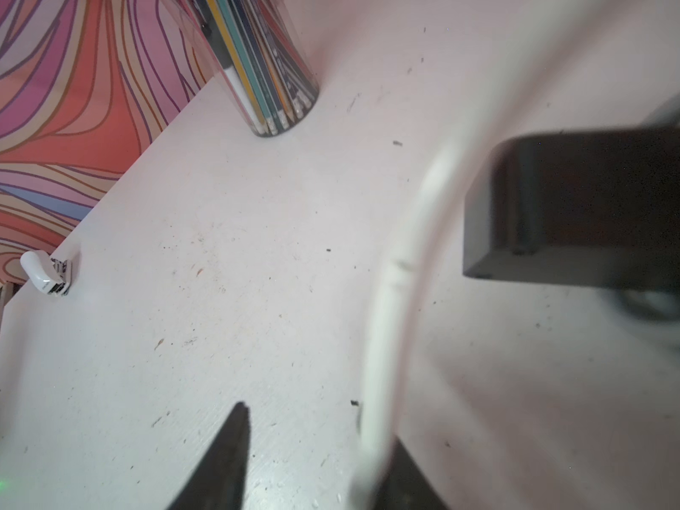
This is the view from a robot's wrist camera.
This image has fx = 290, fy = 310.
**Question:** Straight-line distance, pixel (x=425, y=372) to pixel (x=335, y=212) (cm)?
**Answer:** I get 11.6 cm.

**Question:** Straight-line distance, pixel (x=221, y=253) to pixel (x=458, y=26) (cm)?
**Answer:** I get 27.1 cm.

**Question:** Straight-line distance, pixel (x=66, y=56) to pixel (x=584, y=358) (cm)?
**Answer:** I get 60.4 cm.

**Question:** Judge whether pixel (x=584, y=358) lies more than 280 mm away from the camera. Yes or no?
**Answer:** no

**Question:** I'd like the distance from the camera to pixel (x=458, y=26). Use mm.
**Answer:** Looks like 257 mm.

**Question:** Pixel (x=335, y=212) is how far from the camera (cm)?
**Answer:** Roughly 21.4 cm from the viewpoint.

